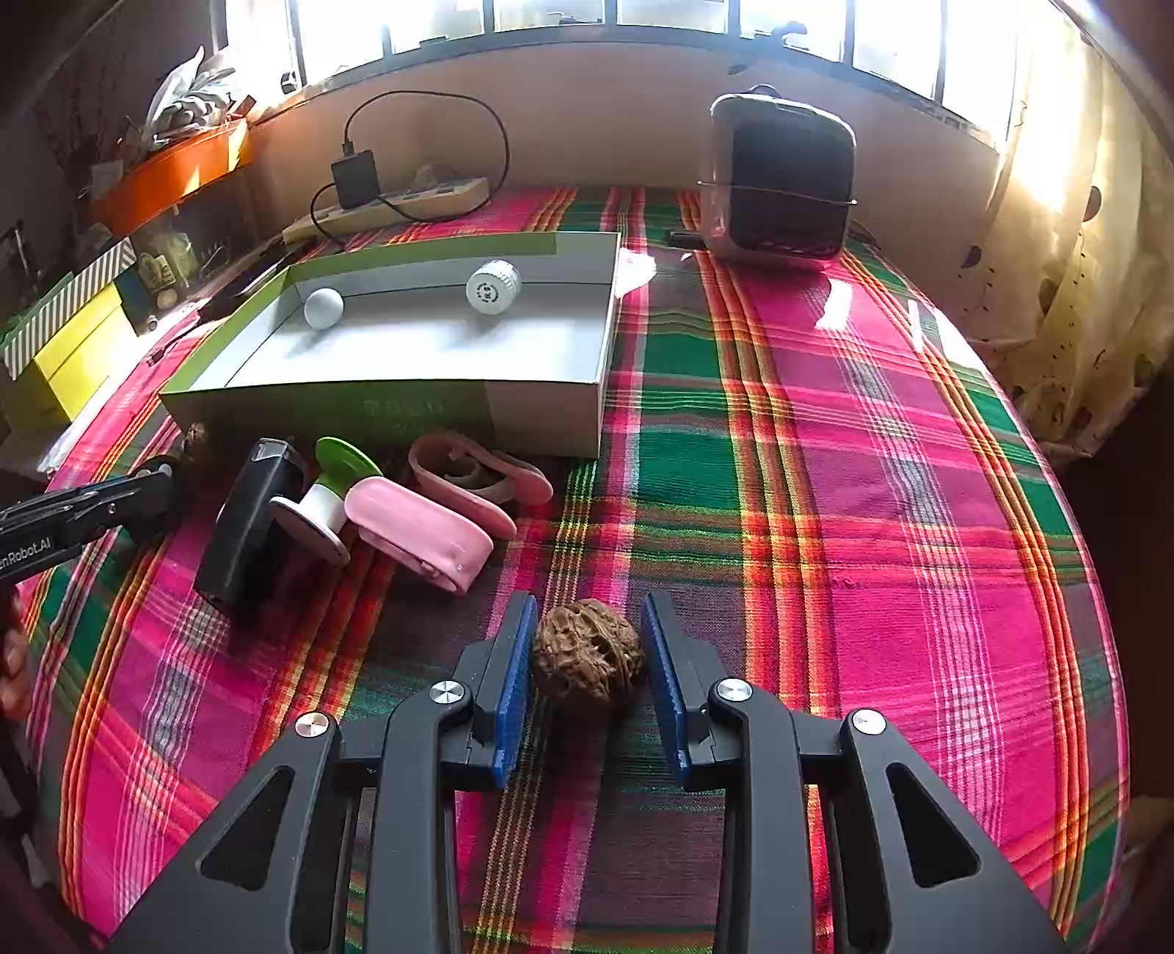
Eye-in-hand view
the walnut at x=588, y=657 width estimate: 1.1 in
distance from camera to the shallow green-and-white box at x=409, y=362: 8.3 in
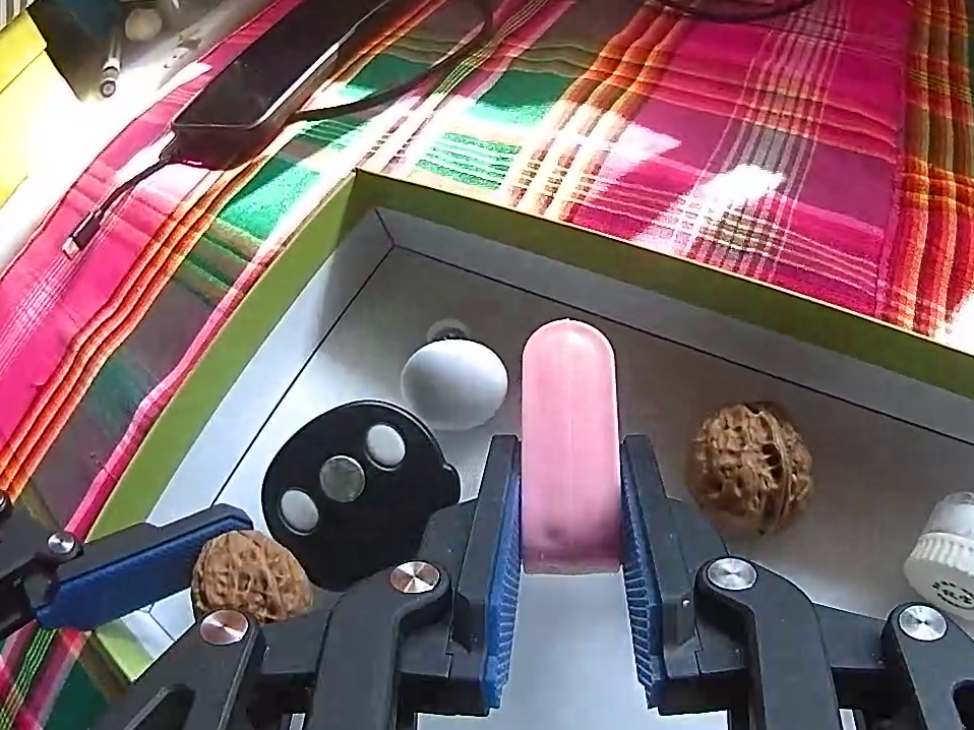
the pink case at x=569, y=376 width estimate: 0.7 in
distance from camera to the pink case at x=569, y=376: 4.6 in
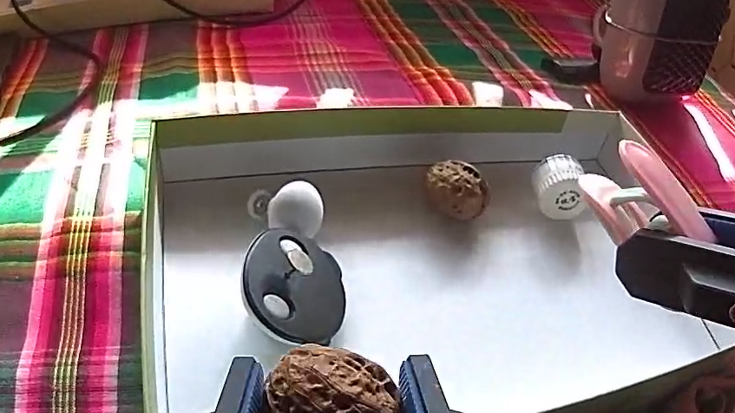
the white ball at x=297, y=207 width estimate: 0.8 in
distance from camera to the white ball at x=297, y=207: 7.9 in
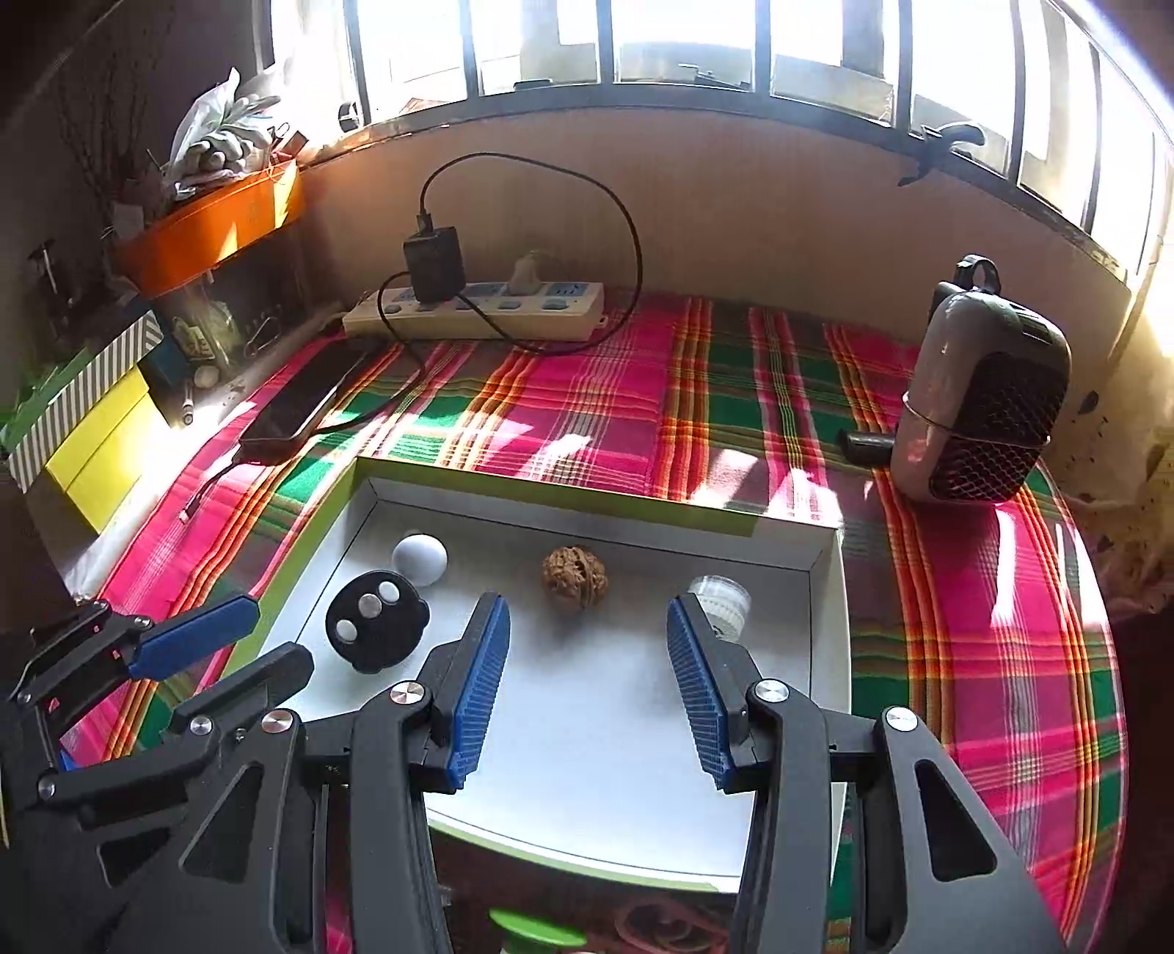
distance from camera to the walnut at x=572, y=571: 7.0 in
